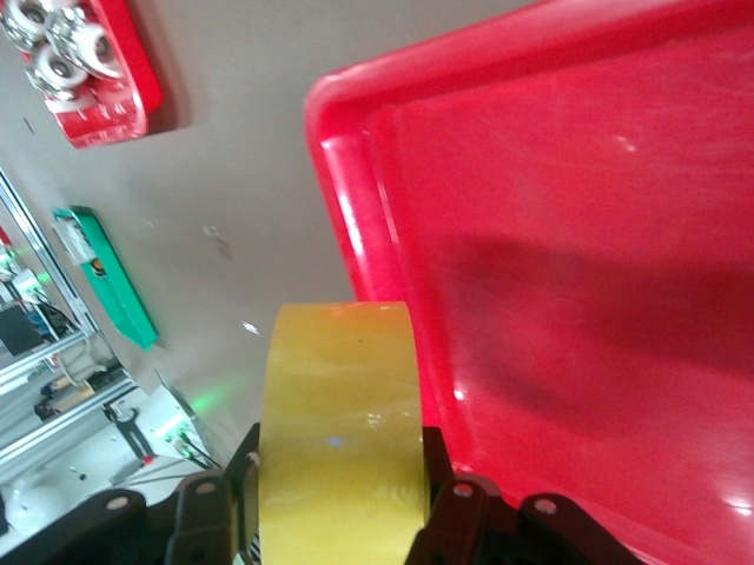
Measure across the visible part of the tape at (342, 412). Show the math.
Physical size ≈ 5.1 cm
Edge pixels: (260, 433), (421, 433)
Apparent size = 421 − 260 = 161 px
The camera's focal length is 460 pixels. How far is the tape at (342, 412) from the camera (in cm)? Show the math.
Distance = focal length × physical size ÷ apparent size = 460 × 5.1 ÷ 161 = 14.6 cm
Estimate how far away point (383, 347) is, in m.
0.161
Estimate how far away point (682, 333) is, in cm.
19.9
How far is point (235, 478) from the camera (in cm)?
12.4
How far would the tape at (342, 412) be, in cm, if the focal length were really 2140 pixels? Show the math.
Distance = focal length × physical size ÷ apparent size = 2140 × 5.1 ÷ 161 = 67.8 cm
